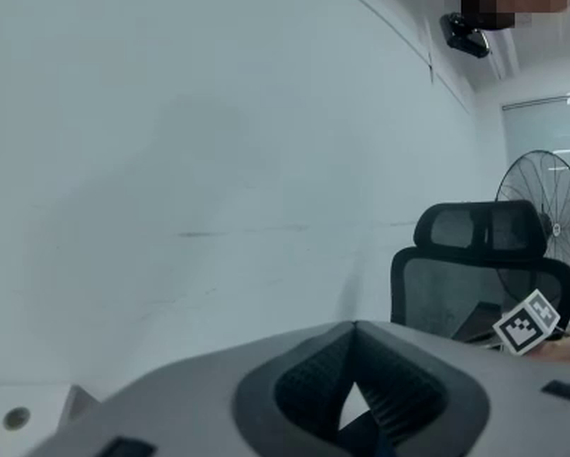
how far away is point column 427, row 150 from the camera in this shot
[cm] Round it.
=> About 95 cm from the camera.
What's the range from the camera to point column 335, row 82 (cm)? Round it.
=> Depth: 64 cm.
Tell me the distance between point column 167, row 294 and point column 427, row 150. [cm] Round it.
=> The distance is about 128 cm.
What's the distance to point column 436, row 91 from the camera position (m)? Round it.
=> It's roughly 1.01 m from the lens.
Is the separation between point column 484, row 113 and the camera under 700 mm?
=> No.
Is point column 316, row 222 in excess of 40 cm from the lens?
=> Yes.
